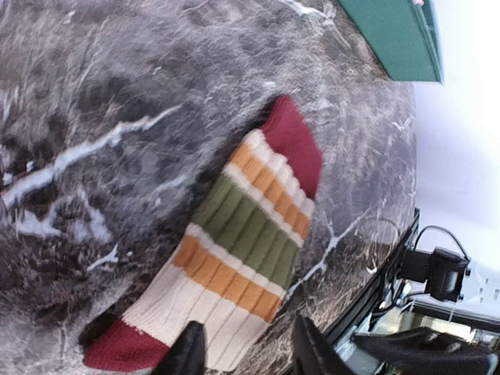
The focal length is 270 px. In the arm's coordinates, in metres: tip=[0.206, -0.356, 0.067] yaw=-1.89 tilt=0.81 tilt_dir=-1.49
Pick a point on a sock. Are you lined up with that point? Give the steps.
Sock: pixel (224, 279)
Spot straight below the gripper: (178, 284)
Offset right in the image ≈ 0.026 m
Offset up in the image ≈ -0.005 m
Image right, in the arm's axes = (cos(yaw), sin(yaw)) = (cos(-1.89), sin(-1.89)) = (-0.314, -0.949)
Image up, in the arm's axes = (-sin(yaw), cos(yaw)) = (0.949, -0.314)
Move = offset right · image right + offset up · image up = 0.026 · (-0.314, -0.949) + (-0.005) · (0.949, -0.314) = (-0.013, -0.023) m
New position = tip + move = (0.206, -0.356) + (-0.013, -0.023) = (0.193, -0.379) m
Distance to move = √((-0.013)² + (-0.023)²) = 0.026 m
Lined up (within 0.02 m)? 0.026 ≥ 0.02, so no
